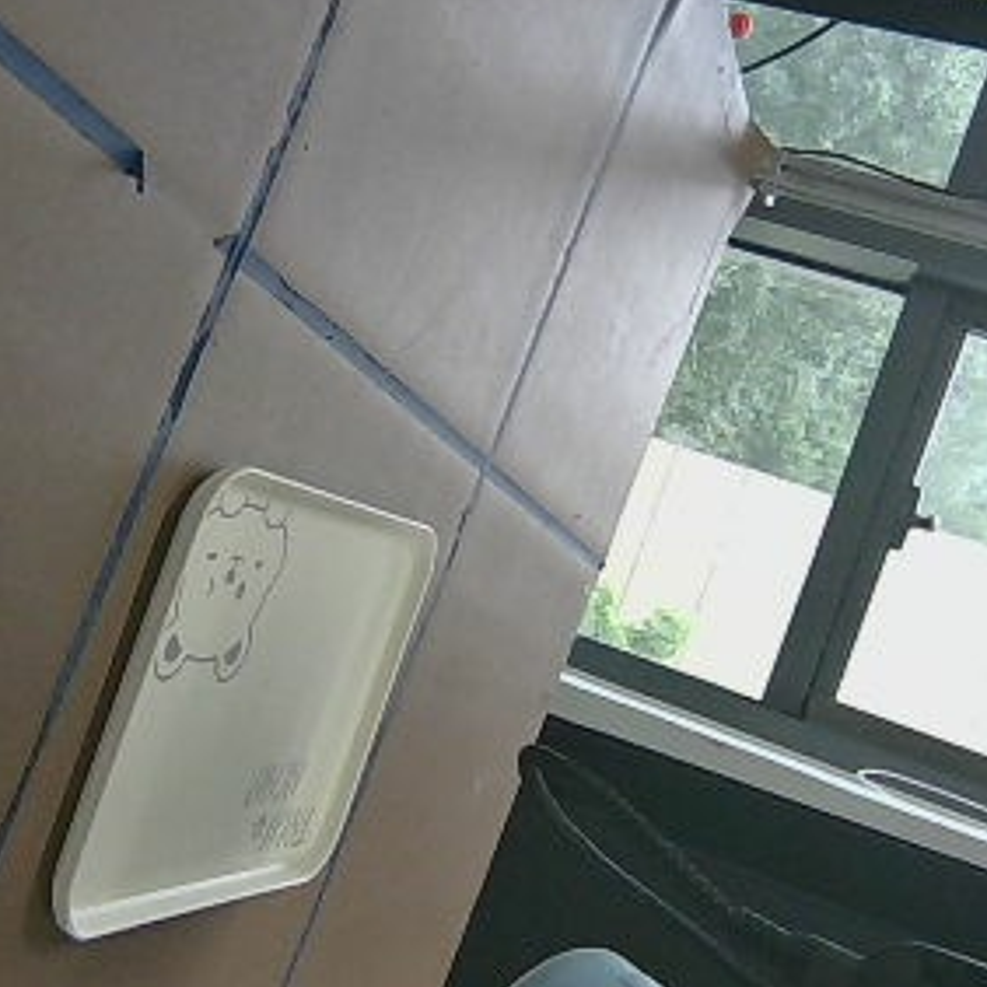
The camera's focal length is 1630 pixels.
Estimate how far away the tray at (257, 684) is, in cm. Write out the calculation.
Real span ≈ 22.4 cm
Edge pixels: (174, 915), (324, 493)
Span in pixels = sqrt((324 - 174)^2 + (915 - 493)^2) = 448 px
Depth = focal length * real span / span in pixels = 1630 * 22.4 / 448 = 81.5 cm
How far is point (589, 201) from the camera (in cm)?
107.2
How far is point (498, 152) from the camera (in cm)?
89.6
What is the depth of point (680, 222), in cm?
130.1
